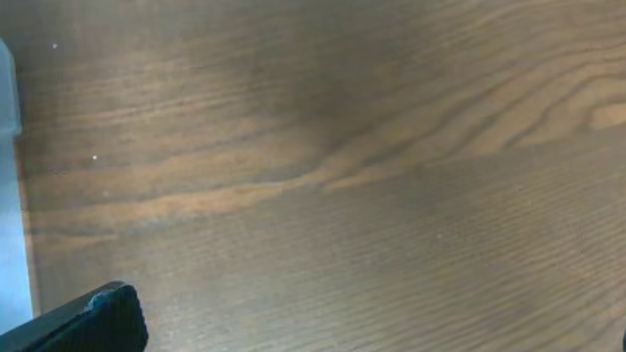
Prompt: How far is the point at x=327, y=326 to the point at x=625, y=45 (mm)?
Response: 342 mm.

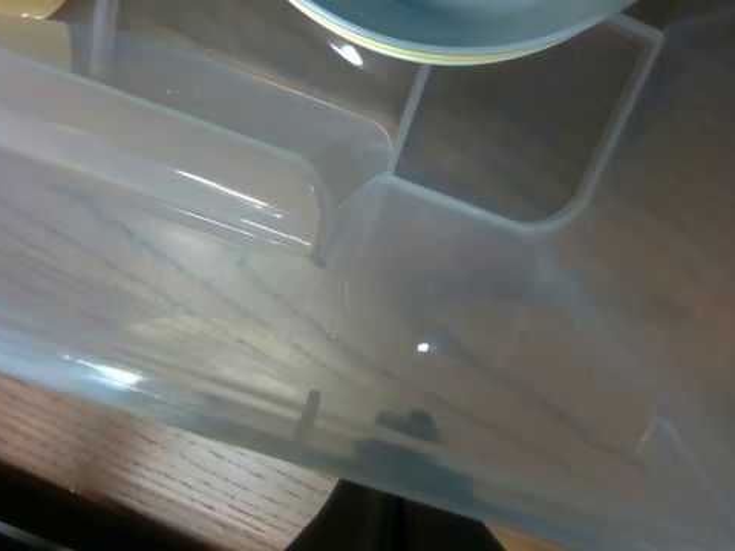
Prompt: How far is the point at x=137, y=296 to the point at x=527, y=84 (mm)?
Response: 167 mm.

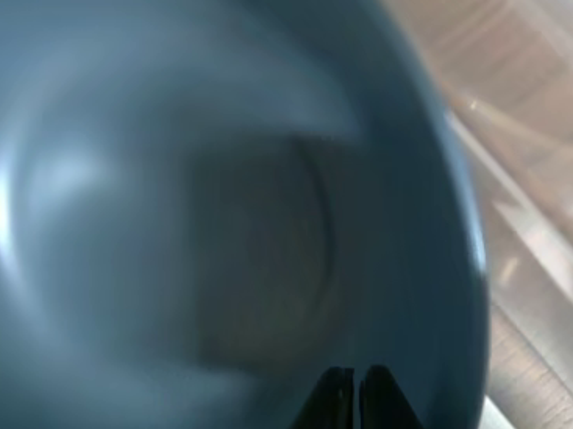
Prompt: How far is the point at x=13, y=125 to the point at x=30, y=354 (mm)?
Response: 68 mm.

